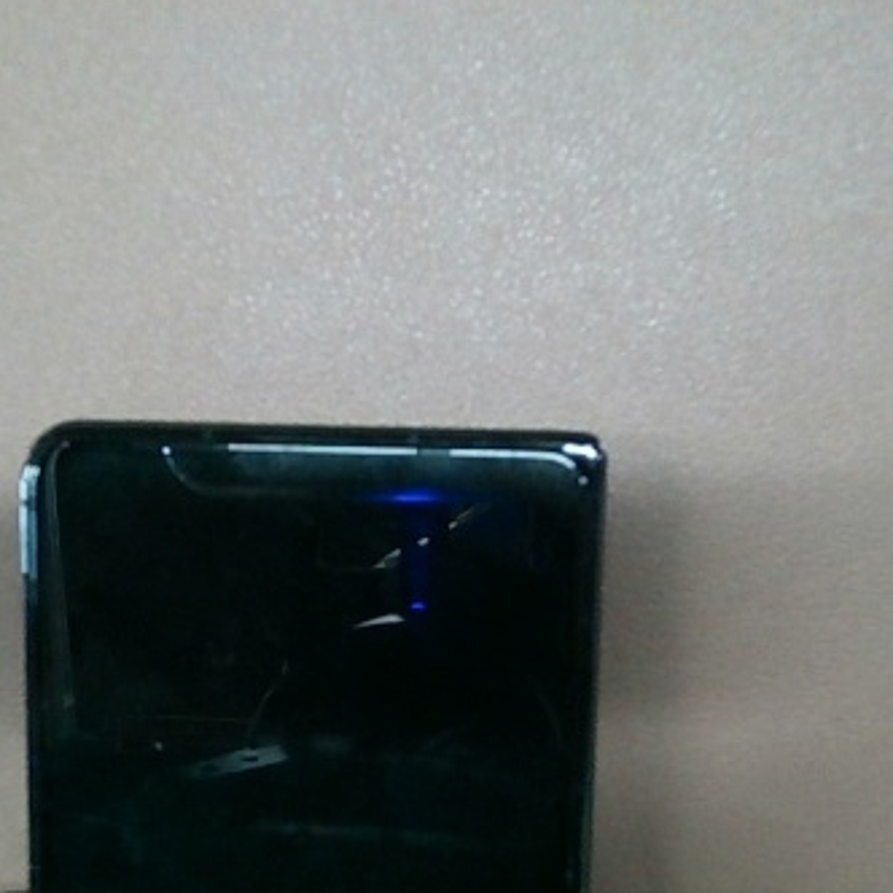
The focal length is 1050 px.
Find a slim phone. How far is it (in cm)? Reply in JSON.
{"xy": [310, 797], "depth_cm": 12.7}
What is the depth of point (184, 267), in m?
0.132
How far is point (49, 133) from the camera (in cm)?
13.1
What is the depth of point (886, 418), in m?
0.132
